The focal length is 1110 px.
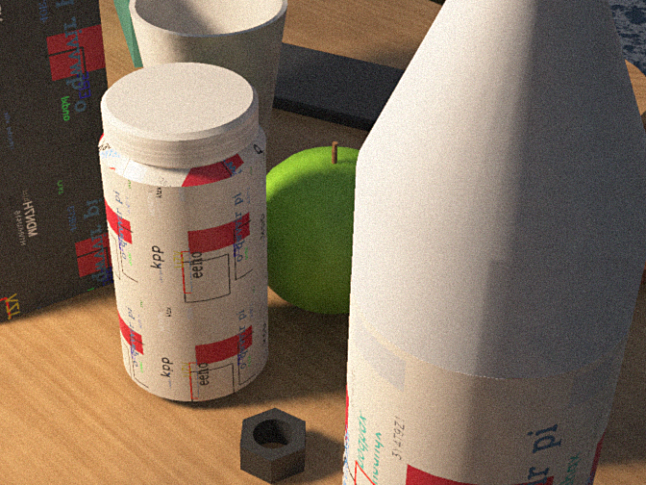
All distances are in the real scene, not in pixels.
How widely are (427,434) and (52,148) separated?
0.258 meters

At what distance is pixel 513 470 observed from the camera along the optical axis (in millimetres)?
292

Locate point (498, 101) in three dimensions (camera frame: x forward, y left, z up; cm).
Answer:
(24.5, -3.9, 3.1)

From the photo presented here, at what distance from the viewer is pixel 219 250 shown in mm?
427

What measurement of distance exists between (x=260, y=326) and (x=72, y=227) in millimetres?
107

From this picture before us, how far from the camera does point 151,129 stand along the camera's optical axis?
0.399m

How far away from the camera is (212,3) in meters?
0.634

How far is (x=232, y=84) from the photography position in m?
0.428

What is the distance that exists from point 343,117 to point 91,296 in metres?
0.207

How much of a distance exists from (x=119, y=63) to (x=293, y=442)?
37.3cm

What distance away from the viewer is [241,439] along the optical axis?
44.1 centimetres

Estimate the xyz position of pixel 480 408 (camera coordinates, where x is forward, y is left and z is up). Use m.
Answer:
(0.279, -0.039, -0.042)

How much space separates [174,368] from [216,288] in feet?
0.146

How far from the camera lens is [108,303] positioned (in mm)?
529

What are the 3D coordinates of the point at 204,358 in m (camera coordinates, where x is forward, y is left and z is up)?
(0.455, 0.049, -0.048)

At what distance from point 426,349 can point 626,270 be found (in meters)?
0.052

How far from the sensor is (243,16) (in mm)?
634

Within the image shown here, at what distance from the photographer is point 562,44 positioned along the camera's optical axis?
24.2 centimetres
